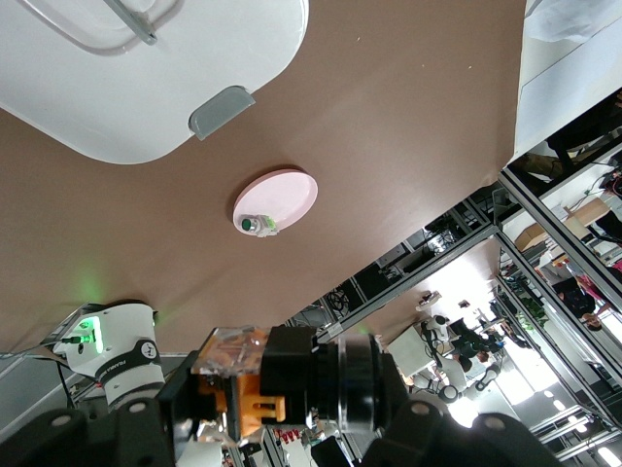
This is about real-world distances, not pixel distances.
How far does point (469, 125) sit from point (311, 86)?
1.579 ft

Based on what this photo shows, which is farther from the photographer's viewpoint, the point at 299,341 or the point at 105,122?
the point at 105,122

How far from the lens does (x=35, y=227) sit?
542 mm

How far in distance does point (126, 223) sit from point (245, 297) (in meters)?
0.496

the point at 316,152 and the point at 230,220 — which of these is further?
the point at 230,220

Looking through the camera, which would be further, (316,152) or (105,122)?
(316,152)

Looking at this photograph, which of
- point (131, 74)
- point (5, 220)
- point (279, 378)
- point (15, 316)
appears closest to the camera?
point (279, 378)

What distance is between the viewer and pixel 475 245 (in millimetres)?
1867

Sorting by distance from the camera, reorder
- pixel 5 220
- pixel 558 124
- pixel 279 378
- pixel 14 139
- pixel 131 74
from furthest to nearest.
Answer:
pixel 558 124 → pixel 5 220 → pixel 14 139 → pixel 131 74 → pixel 279 378

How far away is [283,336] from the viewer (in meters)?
0.146

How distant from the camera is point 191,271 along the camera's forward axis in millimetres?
831

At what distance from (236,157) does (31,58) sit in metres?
0.372

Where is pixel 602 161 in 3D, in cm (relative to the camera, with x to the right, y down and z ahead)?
(131.1, -34.9, 169.9)

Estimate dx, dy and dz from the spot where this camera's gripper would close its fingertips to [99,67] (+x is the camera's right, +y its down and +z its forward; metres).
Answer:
(-0.145, -0.185, 0.105)

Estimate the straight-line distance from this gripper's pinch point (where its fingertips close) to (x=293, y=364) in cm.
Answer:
4.0

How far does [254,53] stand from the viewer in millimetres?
313

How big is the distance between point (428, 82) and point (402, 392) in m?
0.679

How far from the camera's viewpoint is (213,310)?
103.6cm

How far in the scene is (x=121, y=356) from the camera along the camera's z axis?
0.724 m

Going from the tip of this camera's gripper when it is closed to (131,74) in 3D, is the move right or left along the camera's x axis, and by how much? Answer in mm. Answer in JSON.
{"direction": "left", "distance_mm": 128}

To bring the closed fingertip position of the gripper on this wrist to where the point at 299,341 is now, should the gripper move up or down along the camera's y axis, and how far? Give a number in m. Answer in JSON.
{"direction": "up", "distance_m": 0.023}

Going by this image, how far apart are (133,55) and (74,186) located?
0.323 m

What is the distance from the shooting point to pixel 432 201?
3.737ft

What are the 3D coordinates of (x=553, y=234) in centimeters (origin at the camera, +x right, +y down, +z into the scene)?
(69.1, -0.8, 107.9)

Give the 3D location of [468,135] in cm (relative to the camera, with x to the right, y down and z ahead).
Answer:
(37.9, -24.9, 91.7)

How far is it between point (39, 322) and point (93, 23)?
2.236ft

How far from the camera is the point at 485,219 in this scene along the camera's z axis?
1.794 m
